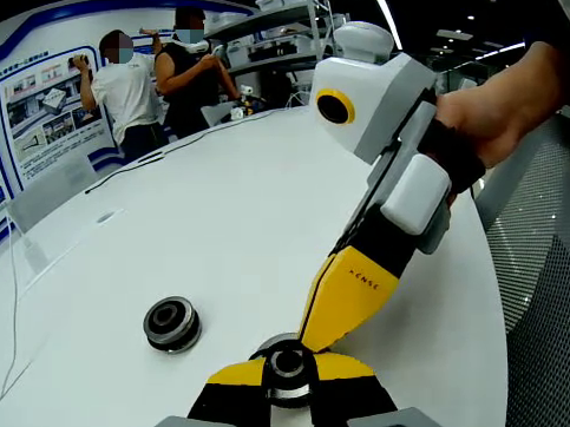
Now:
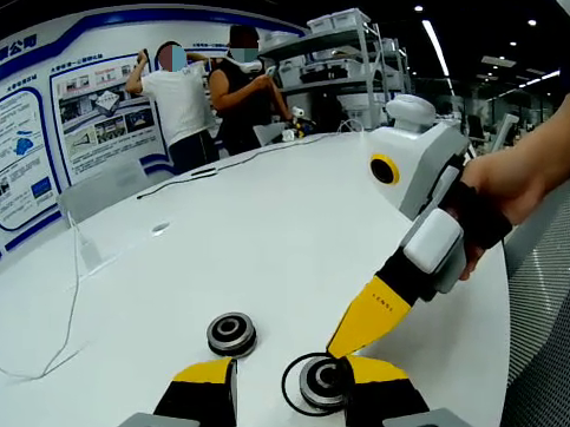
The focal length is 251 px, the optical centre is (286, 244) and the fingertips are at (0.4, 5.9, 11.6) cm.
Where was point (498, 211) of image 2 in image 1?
[474, 154]
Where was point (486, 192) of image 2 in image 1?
[464, 133]
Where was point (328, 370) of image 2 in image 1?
[293, 357]
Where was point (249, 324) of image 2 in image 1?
[189, 310]
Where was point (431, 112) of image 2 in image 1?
[389, 41]
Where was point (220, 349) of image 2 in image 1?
[158, 343]
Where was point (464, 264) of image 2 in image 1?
[447, 219]
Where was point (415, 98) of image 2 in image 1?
[369, 25]
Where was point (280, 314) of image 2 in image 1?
[226, 294]
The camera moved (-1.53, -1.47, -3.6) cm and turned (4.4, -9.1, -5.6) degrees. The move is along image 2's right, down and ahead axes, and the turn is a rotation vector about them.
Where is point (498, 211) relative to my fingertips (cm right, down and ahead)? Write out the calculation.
Same point in image 1: (474, 154)
Lens distortion: too large to triangulate
Depth by eye: about 13.5 cm
Right of the camera: about 15.7 cm
Down from the camera: about -2.4 cm
Offset = (right, down, depth) - fingertips = (15.7, -2.4, 13.5) - (0.4, 5.9, 11.6) = (15.3, -8.3, 1.9) cm
If I closed now, would that point be between the fingertips? no
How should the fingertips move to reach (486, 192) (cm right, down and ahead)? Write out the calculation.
Same point in image 1: (464, 133)
Lens distortion: too large to triangulate
Depth by eye: about 12.8 cm
Right of the camera: about 13.6 cm
Down from the camera: about -3.5 cm
Offset = (right, down, depth) - fingertips = (13.6, -3.5, 12.8) - (0.4, 5.9, 11.6) = (13.2, -9.4, 1.2) cm
If I closed now, would that point be between the fingertips? no
